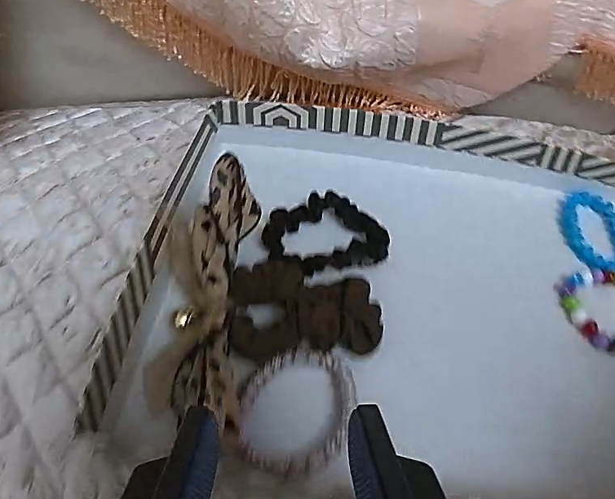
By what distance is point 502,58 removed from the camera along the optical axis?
0.323 m

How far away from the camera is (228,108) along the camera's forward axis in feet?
1.040

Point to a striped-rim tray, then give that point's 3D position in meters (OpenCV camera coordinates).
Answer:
(367, 127), at (0.039, -0.079, 0.316)

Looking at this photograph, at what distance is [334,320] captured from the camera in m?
0.229

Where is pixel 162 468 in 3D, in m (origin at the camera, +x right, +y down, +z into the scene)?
(-0.029, 0.043, 0.091)

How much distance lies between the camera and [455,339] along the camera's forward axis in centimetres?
24.3

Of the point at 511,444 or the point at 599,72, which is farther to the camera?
the point at 599,72

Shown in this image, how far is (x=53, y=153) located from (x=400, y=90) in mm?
272

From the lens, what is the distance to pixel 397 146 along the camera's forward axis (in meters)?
0.322

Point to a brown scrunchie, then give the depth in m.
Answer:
(310,315), 0.229 m

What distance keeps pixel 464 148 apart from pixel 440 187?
0.031 m

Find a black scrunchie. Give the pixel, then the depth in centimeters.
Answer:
[326,233], 28.6 centimeters

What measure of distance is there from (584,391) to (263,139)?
249mm

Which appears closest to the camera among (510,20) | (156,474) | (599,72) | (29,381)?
(156,474)

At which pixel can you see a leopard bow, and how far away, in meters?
[216,266], 0.238 meters

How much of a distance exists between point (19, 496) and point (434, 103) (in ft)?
1.226

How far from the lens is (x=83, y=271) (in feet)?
0.893

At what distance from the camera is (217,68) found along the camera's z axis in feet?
1.255

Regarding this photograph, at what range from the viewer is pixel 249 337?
0.222 m

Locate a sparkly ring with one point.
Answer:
(294, 421)

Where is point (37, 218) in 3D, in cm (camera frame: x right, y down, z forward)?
(-18.1, -2.4, 30.3)

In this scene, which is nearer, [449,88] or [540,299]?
[540,299]
